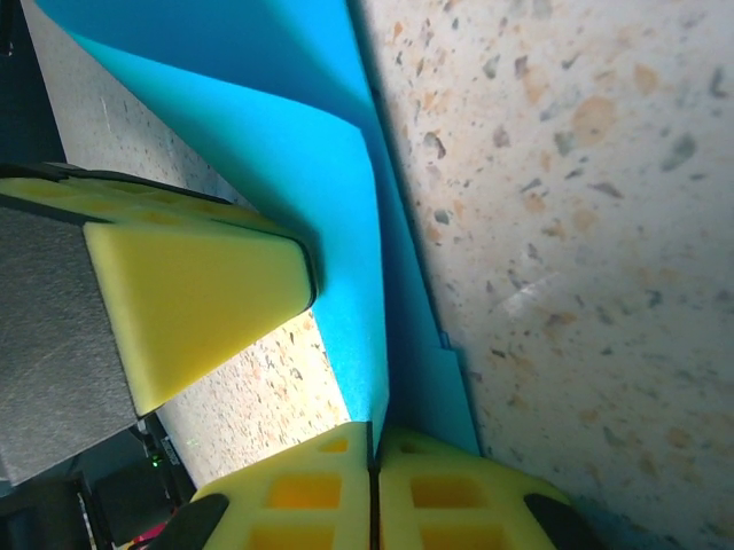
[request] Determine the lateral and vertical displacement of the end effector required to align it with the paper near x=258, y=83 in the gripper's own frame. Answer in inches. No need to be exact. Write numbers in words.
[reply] One inch to the left and three inches up.
